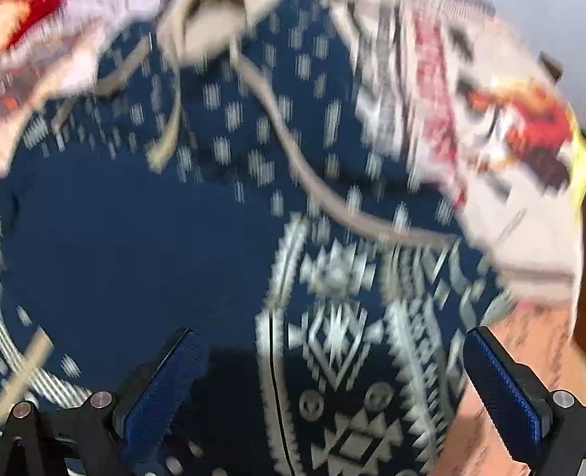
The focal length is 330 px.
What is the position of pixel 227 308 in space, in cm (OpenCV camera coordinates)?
(-3.7, 3.9, 17.7)

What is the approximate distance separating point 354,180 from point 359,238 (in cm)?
3.6

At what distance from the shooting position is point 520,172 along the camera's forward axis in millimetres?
238

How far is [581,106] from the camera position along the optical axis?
979mm

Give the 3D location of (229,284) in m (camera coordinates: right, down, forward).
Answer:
(-0.037, 0.026, 0.184)

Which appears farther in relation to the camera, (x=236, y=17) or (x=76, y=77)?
(x=76, y=77)

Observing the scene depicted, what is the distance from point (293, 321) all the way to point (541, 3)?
143.8cm

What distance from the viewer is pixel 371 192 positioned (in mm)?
200

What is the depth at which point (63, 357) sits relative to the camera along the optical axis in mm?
161

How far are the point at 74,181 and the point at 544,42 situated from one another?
1556mm

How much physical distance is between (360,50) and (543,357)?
0.932 feet

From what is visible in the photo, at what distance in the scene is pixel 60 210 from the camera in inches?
8.72

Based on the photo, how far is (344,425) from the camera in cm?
13.8

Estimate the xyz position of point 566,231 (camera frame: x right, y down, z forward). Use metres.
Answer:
(0.242, -0.006, 0.215)

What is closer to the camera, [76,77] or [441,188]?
[441,188]

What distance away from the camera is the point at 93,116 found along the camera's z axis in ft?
0.849

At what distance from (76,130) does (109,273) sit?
18.7 cm

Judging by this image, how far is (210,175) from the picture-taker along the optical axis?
0.695ft

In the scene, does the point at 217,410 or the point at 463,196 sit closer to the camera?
the point at 217,410

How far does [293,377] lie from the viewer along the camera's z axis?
15.3cm

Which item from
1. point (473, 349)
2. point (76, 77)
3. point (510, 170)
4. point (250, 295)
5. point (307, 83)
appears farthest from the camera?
point (76, 77)

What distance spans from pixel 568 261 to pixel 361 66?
0.788 feet

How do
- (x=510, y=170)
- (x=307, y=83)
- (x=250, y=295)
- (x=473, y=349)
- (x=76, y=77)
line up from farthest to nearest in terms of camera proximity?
(x=76, y=77)
(x=510, y=170)
(x=307, y=83)
(x=250, y=295)
(x=473, y=349)
